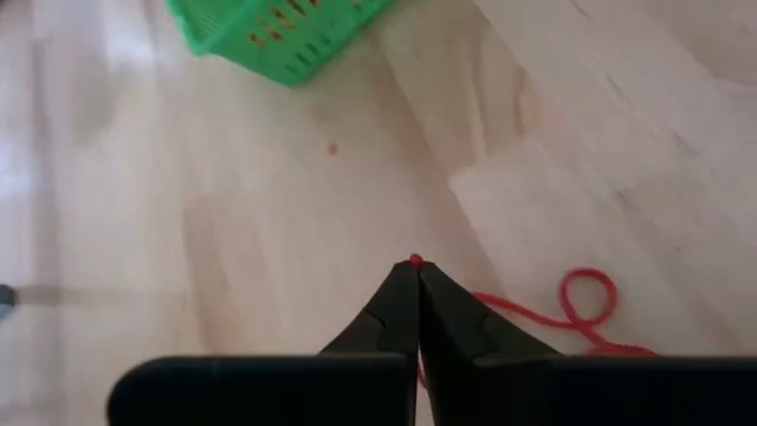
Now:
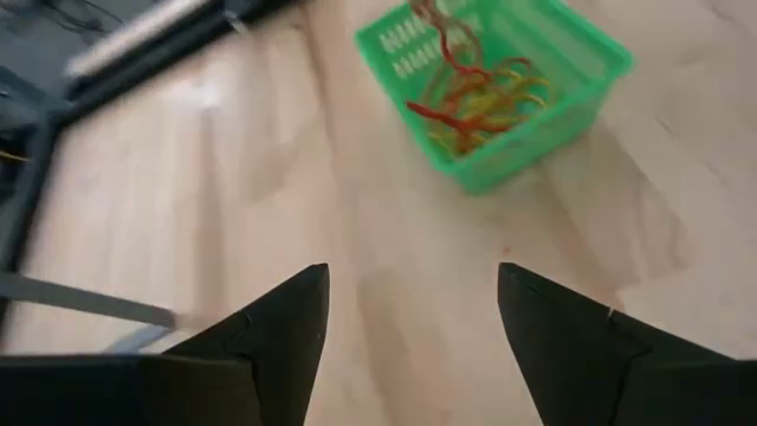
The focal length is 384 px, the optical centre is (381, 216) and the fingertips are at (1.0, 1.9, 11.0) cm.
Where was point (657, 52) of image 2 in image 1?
out of view
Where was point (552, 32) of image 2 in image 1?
out of view
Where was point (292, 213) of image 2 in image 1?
[120, 150]
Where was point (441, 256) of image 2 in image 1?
[265, 167]
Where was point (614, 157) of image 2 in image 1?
[454, 4]
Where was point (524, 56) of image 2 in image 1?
out of view
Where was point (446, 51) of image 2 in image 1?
out of view
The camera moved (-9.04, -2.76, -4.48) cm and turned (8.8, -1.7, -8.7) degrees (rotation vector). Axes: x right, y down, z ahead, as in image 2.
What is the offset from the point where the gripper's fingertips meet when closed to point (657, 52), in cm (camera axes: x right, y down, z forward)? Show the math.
Match in image 1: out of view, so can't triangulate
Depth by eye ≈ 24.8 cm
Right of the camera ≈ 18.1 cm
Down from the camera ≈ -10.7 cm
From the fingertips = (right, down, depth) - fingertips = (18.1, -10.7, 24.8) - (1.0, 1.9, 11.0) = (17.1, -12.6, 13.8) cm
Is that point where the fingertips would close? no
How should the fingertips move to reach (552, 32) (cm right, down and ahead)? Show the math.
Match in image 1: out of view, so can't triangulate
Depth by eye ≈ 23.4 cm
Right of the camera ≈ 10.6 cm
Down from the camera ≈ -11.3 cm
From the fingertips = (right, down, depth) - fingertips = (10.6, -11.3, 23.4) - (1.0, 1.9, 11.0) = (9.6, -13.2, 12.4) cm
Is that point where the fingertips would close? no
